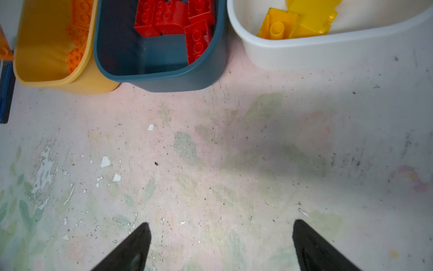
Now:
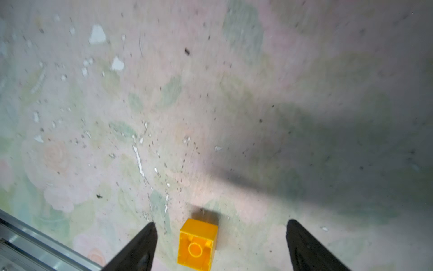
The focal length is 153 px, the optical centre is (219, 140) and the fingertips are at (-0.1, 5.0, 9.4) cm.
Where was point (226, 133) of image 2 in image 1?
[186, 211]
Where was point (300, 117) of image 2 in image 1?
[227, 192]
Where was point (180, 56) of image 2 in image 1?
[152, 166]
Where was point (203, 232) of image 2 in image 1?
out of view
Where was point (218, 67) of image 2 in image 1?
[175, 169]
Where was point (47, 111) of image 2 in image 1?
[72, 215]
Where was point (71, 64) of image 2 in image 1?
[89, 182]
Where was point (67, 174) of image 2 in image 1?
[83, 263]
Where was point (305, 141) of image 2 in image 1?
[234, 208]
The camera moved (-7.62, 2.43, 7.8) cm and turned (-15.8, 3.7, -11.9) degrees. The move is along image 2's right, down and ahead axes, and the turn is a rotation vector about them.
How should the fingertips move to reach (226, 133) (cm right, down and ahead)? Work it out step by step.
In image 1: (186, 211)
Lens distortion: small
With the camera's turn undone = (186, 211) rotated by (15.8, -3.7, 11.9) degrees = (169, 157)
Parallax in x = 169 - 226 = -57 px
Pixels from centre = 169 - 219 = -50 px
Depth = (focal length * move right - pixels from centre * move ahead) / parallax = (153 * (-7.62) - (-50) * 7.8) / (-57) = (-1165.86 - (-390)) / (-57) = -775.86 / (-57) = 13.6 cm
Right of the camera = (x - centre x) * depth / focal length = (226 - 219) * 13.6 / 153 = 0.6 cm
Down from the camera = (y - centre y) * depth / focal length = (133 - 140) * 13.6 / 153 = -0.6 cm
Offset = (right, down, depth) - fingertips = (0.6, -0.6, 13.6) - (-0.1, 5.0, 9.4) = (0.7, -5.6, 4.2) cm
Between the fingers? no
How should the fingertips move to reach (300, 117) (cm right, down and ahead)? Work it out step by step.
In image 1: (227, 192)
Lens distortion: small
With the camera's turn undone = (227, 192) rotated by (15.8, -3.7, 11.9) degrees = (211, 148)
Parallax in x = 211 - 300 = -89 px
Pixels from centre = 211 - 219 = -8 px
Depth = (focal length * move right - pixels from centre * move ahead) / parallax = (153 * (-7.62) - (-8) * 7.8) / (-89) = (-1165.86 - (-62.4)) / (-89) = -1103.46 / (-89) = 12.4 cm
Right of the camera: about 6.5 cm
Down from the camera: about -1.7 cm
Offset = (right, down, depth) - fingertips = (6.5, -1.7, 12.4) - (-0.1, 5.0, 9.4) = (6.6, -6.7, 3.0) cm
Between the fingers? no
